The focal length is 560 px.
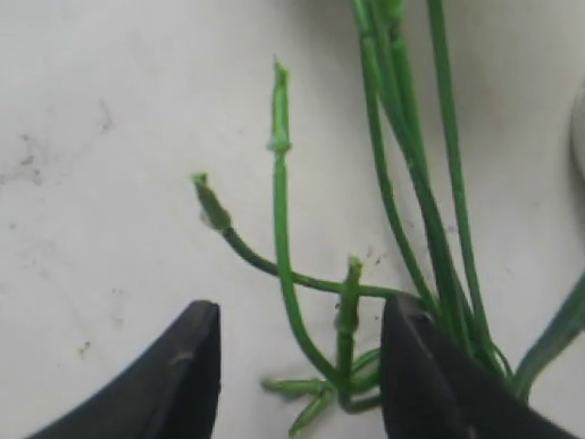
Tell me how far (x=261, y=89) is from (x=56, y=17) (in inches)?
2.15

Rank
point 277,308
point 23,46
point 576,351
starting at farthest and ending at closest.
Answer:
point 576,351
point 277,308
point 23,46

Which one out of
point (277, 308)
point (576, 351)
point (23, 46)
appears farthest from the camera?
point (576, 351)

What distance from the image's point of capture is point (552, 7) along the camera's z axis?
0.583 feet

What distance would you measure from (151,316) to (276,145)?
0.060 meters

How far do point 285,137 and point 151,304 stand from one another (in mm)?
60

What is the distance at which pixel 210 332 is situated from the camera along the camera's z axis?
0.334ft

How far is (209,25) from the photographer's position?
15.0cm

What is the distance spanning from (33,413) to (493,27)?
17.4cm

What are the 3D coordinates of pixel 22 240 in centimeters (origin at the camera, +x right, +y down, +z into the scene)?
(-6.9, 0.5, 14.7)

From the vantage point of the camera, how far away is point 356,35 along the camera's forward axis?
16.1cm

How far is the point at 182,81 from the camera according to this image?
150 millimetres

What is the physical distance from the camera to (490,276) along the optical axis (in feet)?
0.623

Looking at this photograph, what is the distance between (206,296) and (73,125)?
0.193ft

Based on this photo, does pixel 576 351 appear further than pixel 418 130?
Yes

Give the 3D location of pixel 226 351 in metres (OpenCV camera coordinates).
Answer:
(-0.019, 0.039, 0.169)

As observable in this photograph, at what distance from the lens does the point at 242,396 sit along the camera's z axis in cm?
17.3

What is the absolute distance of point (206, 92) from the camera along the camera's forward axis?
0.153 meters

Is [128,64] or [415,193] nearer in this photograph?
[128,64]

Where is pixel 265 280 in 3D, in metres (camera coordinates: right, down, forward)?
(-0.008, 0.018, 0.168)

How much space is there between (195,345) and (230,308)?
7.1cm

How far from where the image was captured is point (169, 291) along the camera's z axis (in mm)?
160

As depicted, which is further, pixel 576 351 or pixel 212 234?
pixel 576 351
